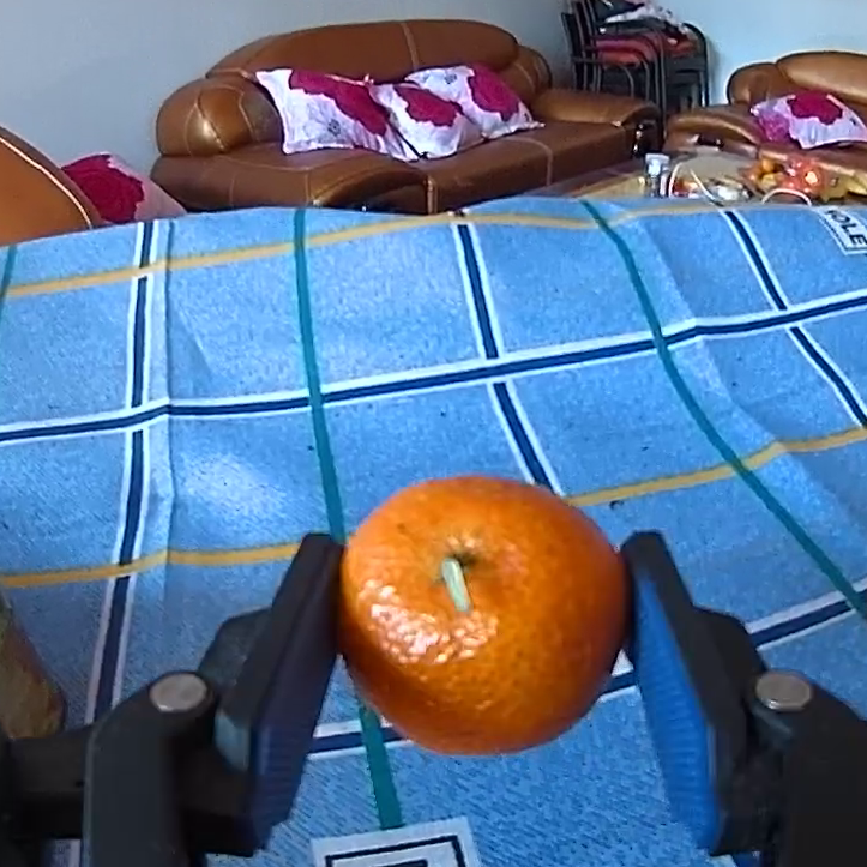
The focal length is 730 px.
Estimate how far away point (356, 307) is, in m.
0.321
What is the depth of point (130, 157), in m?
2.348
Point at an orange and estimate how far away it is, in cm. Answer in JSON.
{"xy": [486, 598], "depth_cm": 9.5}
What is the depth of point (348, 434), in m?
0.287
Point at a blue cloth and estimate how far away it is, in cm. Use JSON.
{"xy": [98, 415], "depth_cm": 28.1}
